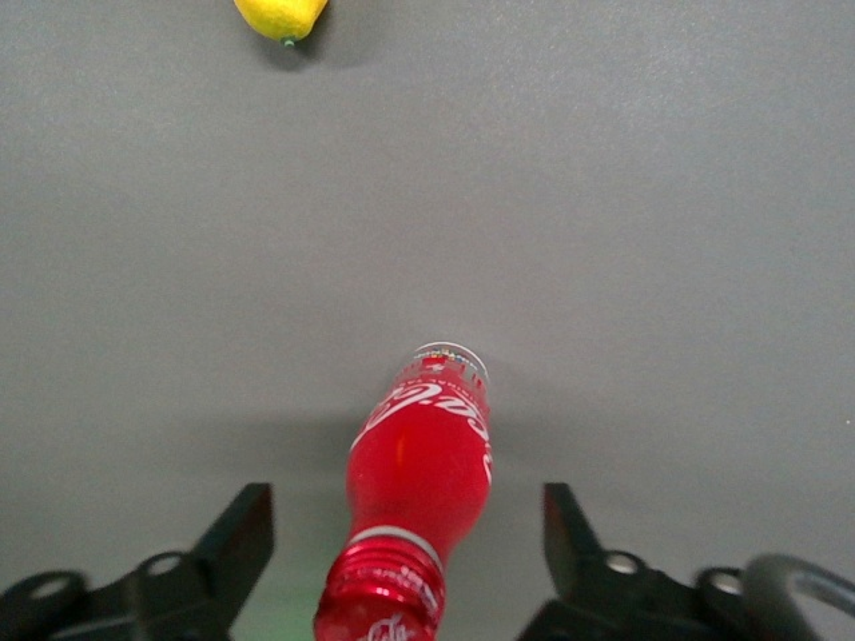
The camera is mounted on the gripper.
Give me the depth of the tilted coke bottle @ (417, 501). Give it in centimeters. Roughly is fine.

14cm.

